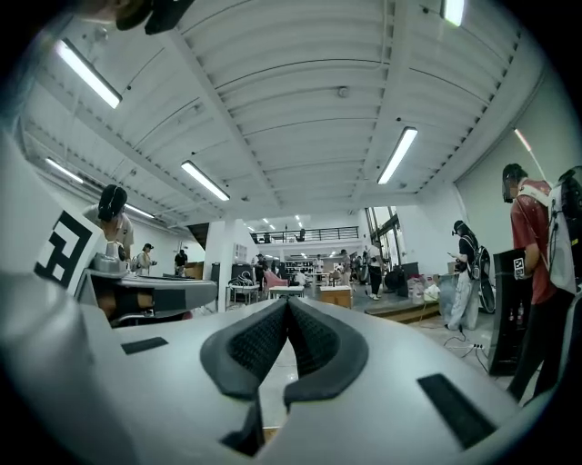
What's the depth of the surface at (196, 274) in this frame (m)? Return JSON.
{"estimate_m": 3.574}
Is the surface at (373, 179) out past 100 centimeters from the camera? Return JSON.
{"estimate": true}
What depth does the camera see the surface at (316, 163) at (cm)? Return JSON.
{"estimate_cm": 221.0}
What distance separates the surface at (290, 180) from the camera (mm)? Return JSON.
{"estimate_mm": 2663}
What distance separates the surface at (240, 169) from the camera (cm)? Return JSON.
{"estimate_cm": 229.4}
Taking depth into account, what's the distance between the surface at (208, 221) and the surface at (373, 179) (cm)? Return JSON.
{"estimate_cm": 450.6}
